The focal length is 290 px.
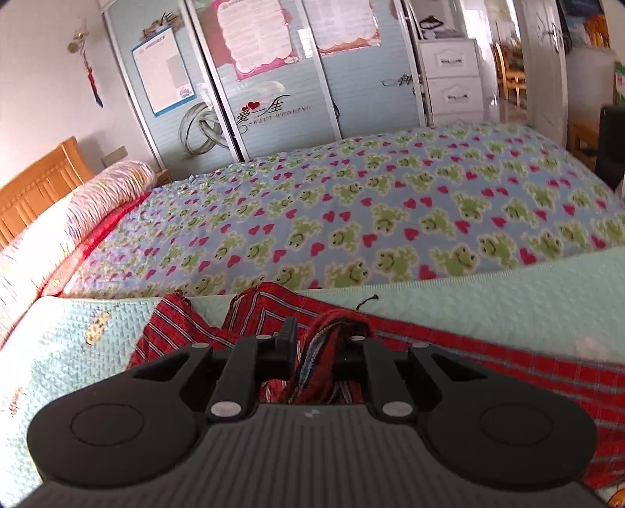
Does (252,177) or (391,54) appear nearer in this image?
(252,177)

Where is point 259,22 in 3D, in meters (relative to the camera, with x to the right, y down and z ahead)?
(-0.340, -1.417, 1.326)

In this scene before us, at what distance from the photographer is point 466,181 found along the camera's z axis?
0.56m

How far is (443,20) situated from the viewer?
1245mm

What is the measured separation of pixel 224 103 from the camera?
1.65 metres

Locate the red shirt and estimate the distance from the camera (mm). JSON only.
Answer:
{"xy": [508, 364], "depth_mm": 252}

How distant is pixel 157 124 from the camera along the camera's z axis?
1.74 m

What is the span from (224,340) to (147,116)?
6.730 ft

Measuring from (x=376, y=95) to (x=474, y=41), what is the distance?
750mm

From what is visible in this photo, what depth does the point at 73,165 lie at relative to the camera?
3.771 feet

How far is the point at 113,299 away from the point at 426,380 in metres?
0.79

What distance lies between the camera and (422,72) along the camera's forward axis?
142.7cm

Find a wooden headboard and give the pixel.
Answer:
(35, 188)

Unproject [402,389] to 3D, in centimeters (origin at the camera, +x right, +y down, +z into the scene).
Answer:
(2.2, 3.2, 6.5)

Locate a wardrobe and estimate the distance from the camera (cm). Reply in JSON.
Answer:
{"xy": [274, 78], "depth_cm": 154.9}

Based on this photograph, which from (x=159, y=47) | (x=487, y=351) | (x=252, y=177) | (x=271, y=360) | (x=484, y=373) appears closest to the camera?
(x=484, y=373)

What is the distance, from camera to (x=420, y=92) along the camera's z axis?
151.7 cm

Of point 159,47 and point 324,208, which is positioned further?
point 159,47

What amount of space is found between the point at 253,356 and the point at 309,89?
71.81 inches

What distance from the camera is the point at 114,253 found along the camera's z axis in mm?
847

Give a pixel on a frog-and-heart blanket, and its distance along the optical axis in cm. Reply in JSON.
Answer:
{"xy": [391, 215], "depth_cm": 54.0}
